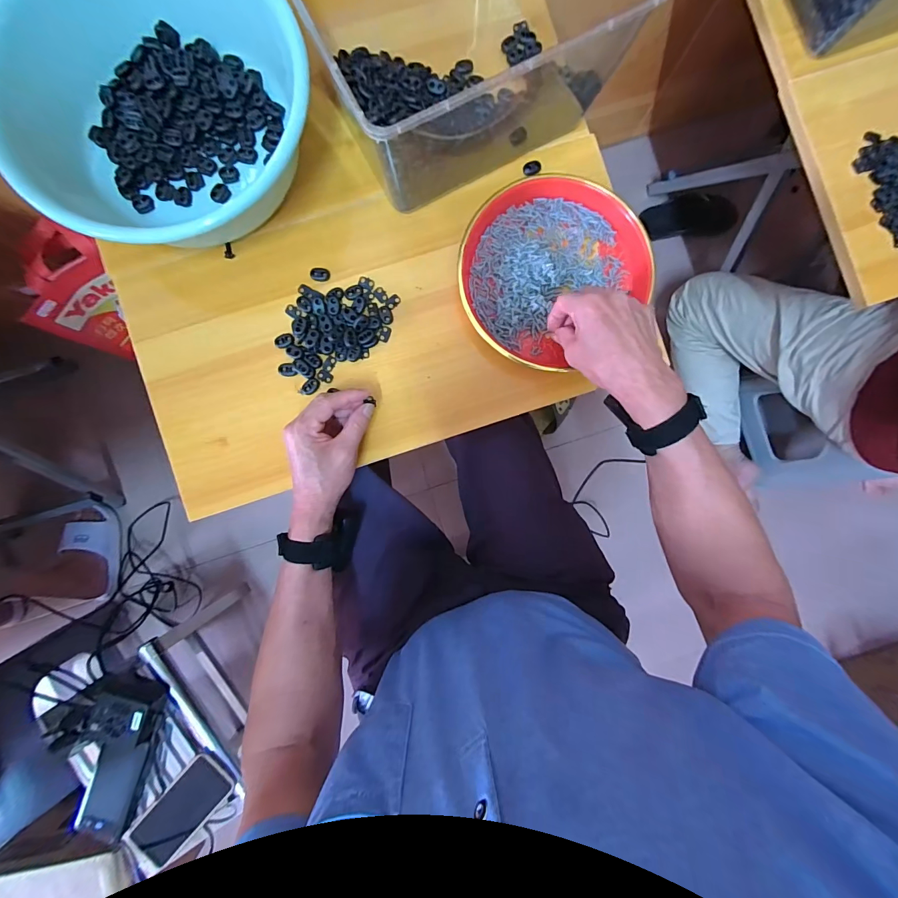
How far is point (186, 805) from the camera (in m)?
0.60
